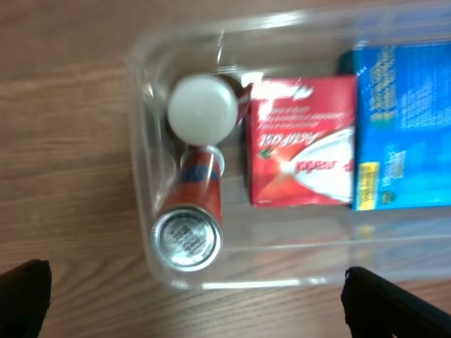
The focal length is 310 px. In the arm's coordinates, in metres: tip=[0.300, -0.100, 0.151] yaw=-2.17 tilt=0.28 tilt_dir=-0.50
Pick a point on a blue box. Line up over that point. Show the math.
Blue box: pixel (421, 79)
Going straight down, the gripper lands at: (194, 253)
Offset right in the picture ≈ 0.143 m
Offset up in the picture ≈ 0.075 m
Picture right, in the arm's axes = (cos(yaw), sin(yaw)) = (cos(-2.17), sin(-2.17)) = (-0.564, -0.826)
Picture up, in the arm's axes = (-sin(yaw), cos(yaw)) = (0.826, -0.564)
Move = offset right × picture right + offset up × picture up = 0.143 × (-0.564, -0.826) + 0.075 × (0.826, -0.564) = (-0.019, -0.160) m
Target = tip + move = (0.300, -0.100) + (-0.019, -0.160) = (0.281, -0.260) m
Length of the move = √((-0.019)² + (-0.160)²) = 0.161 m
Lined up to begin with (within 0.02 m)? 0.161 ≥ 0.02, so no
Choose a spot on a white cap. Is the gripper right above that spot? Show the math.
White cap: pixel (204, 102)
Going straight down, the gripper lands at: (194, 253)
Offset right in the picture ≈ 0.002 m
Offset up in the picture ≈ 0.055 m
Picture right, in the arm's axes = (cos(yaw), sin(yaw)) = (cos(-2.17), sin(-2.17)) = (-0.564, -0.826)
Picture up, in the arm's axes = (-sin(yaw), cos(yaw)) = (0.826, -0.564)
Move = offset right × picture right + offset up × picture up = 0.002 × (-0.564, -0.826) + 0.055 × (0.826, -0.564) = (0.044, -0.033) m
Target = tip + move = (0.300, -0.100) + (0.044, -0.033) = (0.344, -0.133) m
Length of the move = √(0.044² + (-0.033)²) = 0.055 m
Lined up (within 0.02 m)? 0.055 ≥ 0.02, so no
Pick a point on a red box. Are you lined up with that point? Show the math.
Red box: pixel (300, 136)
Going straight down, the gripper lands at: (194, 253)
Offset right in the picture ≈ 0.067 m
Offset up in the picture ≈ 0.036 m
Picture right, in the arm's axes = (cos(yaw), sin(yaw)) = (cos(-2.17), sin(-2.17)) = (-0.564, -0.826)
Picture up, in the arm's axes = (-sin(yaw), cos(yaw)) = (0.826, -0.564)
Move = offset right × picture right + offset up × picture up = 0.067 × (-0.564, -0.826) + 0.036 × (0.826, -0.564) = (-0.008, -0.076) m
Target = tip + move = (0.300, -0.100) + (-0.008, -0.076) = (0.292, -0.176) m
Length of the move = √((-0.008)² + (-0.076)²) = 0.076 m
Lined up (within 0.02 m)? 0.076 ≥ 0.02, so no
